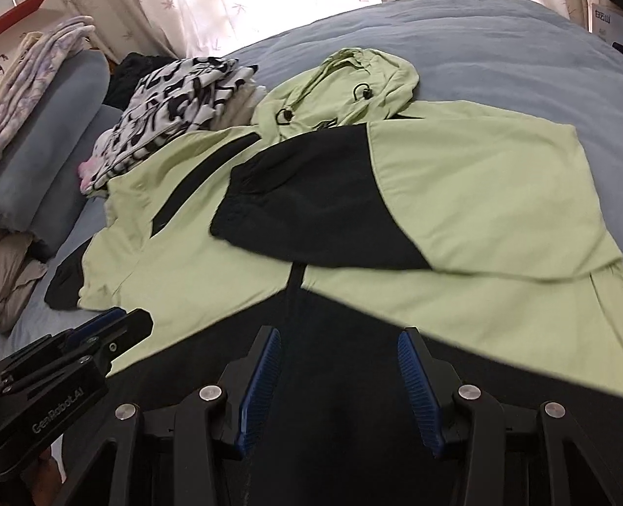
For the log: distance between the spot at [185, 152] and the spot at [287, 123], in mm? roughly 211 mm
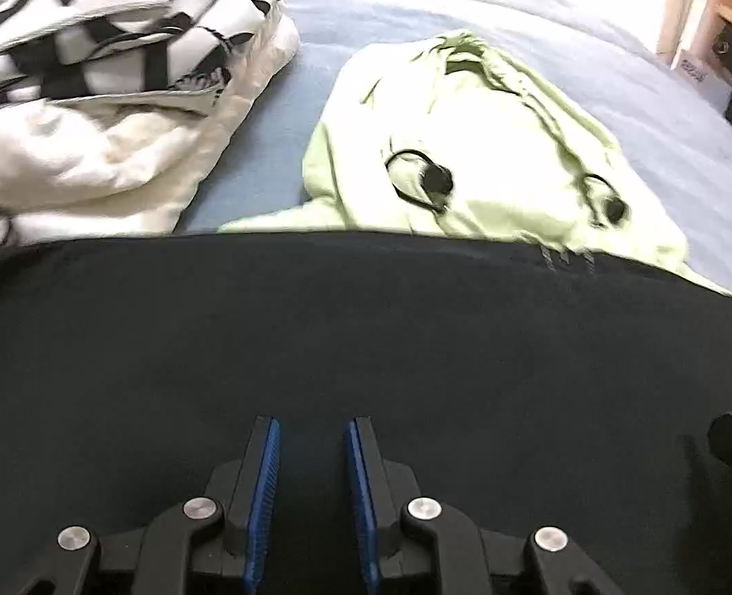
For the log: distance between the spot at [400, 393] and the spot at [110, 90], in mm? roughly 180 mm
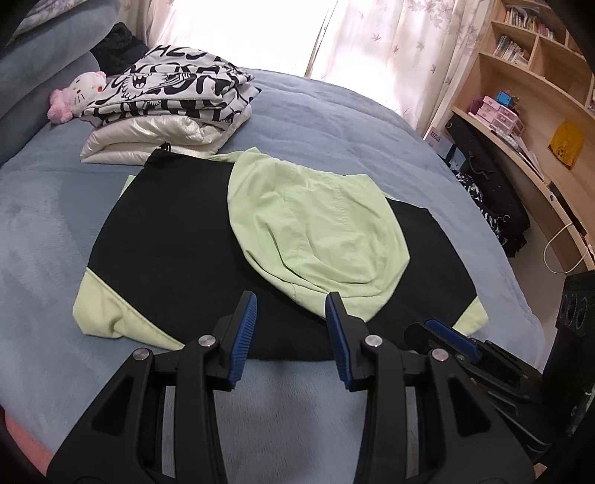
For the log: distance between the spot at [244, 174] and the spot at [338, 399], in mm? roughly 340 mm
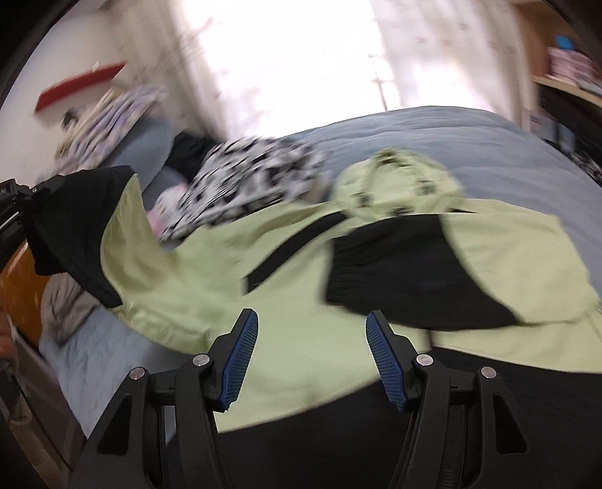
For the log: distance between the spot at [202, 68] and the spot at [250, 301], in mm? roughly 1791 mm
